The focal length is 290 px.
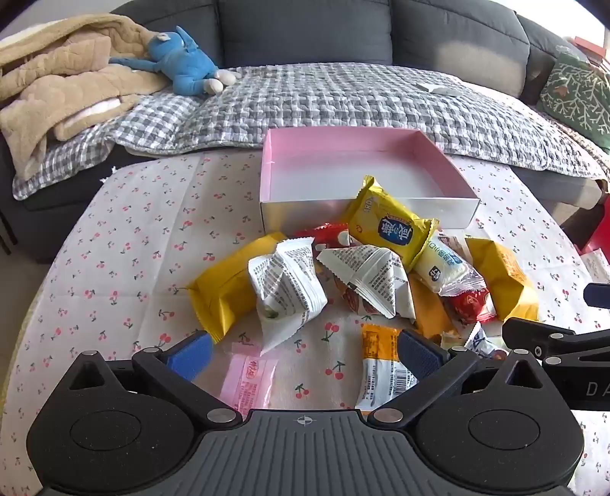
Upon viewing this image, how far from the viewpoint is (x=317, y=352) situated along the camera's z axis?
0.738ft

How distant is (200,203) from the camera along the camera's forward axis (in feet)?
1.189

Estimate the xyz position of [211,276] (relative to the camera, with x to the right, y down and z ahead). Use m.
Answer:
(-0.079, 0.010, 0.231)

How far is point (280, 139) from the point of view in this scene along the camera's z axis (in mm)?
415

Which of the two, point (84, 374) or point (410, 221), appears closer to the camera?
point (84, 374)

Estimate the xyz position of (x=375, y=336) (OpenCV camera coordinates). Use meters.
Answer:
(0.056, 0.058, 0.219)

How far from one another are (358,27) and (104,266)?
3.127 feet

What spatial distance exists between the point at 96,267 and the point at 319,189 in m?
0.310

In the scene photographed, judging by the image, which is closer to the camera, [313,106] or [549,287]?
[549,287]

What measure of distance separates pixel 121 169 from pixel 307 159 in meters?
0.357

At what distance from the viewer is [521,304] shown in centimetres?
19.3

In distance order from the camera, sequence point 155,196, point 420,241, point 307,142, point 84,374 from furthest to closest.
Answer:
point 307,142 → point 155,196 → point 420,241 → point 84,374

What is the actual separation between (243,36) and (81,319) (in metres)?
0.899

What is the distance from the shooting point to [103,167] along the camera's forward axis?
45.6cm

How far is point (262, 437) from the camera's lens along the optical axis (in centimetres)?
5.3

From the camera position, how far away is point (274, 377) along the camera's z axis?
8.44 inches

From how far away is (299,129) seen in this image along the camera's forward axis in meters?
0.405

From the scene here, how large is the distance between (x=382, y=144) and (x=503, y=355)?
0.372 metres

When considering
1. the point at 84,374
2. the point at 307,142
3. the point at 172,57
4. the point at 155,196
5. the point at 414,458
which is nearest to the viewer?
the point at 414,458

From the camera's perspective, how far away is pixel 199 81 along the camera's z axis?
58.2 centimetres

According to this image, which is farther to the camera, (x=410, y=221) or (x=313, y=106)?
(x=313, y=106)

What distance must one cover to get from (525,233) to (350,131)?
310 millimetres

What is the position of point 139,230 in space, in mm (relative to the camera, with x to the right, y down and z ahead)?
(-221, -45, 331)
